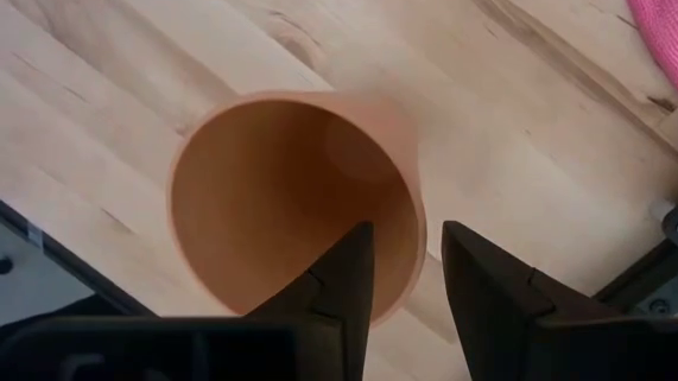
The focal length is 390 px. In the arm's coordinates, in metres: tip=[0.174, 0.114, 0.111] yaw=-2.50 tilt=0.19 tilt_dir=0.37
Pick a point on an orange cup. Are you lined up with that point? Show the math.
Orange cup: pixel (285, 203)
Where the gripper would land: (436, 136)
Error right in the image ≈ -0.067 m
Error up in the image ≈ -0.020 m
Image right, in the arm's axes = (cos(yaw), sin(yaw)) = (cos(-2.50), sin(-2.50)) = (-0.801, -0.598)
Image up, in the arm's axes = (-sin(yaw), cos(yaw)) = (0.598, -0.801)
Move = error right * image right + error up * image up = -0.067 * (-0.801, -0.598) + (-0.020) * (0.598, -0.801) = (0.042, 0.056) m
Target = tip + move = (0.174, 0.114) + (0.042, 0.056) = (0.216, 0.170) m
Distance to move = sqrt(0.042^2 + 0.056^2) = 0.070 m
Lined up (within 0.02 m)? 0.070 >= 0.02, so no
